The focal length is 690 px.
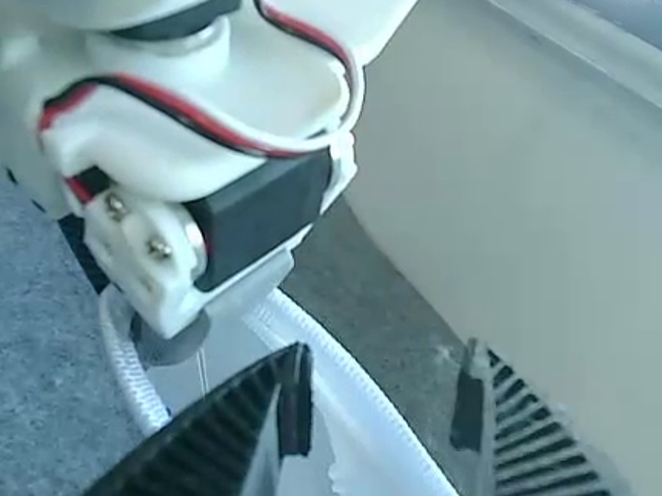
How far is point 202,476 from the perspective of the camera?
95 mm

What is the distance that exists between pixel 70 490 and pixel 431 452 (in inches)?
8.68

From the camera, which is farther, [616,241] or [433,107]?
[433,107]

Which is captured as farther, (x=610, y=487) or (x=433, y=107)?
(x=433, y=107)

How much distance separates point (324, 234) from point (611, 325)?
259 millimetres

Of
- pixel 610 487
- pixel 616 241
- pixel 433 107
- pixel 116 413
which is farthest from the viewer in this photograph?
pixel 433 107

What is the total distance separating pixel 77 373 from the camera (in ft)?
1.248

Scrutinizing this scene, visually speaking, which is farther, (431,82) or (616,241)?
(431,82)

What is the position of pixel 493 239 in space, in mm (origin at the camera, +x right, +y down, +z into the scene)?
(128, -7, 539)

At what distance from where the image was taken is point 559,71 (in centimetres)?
48.9

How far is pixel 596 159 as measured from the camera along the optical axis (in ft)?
1.544

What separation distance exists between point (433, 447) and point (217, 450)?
0.373 m

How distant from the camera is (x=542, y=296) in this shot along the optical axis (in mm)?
506

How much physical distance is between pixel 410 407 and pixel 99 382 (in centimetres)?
20.4

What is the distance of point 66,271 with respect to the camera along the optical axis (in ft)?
1.453

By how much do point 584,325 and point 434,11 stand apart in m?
0.289

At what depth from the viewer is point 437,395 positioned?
50.0 cm

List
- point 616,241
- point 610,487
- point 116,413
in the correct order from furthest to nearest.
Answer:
point 616,241 → point 116,413 → point 610,487

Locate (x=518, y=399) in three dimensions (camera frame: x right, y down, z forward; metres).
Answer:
(0.030, 0.024, 0.110)

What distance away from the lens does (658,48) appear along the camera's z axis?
415 millimetres

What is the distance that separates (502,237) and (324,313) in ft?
0.491

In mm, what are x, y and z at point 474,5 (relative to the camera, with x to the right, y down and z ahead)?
(115, -194, 547)

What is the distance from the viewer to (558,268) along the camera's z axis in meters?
0.496
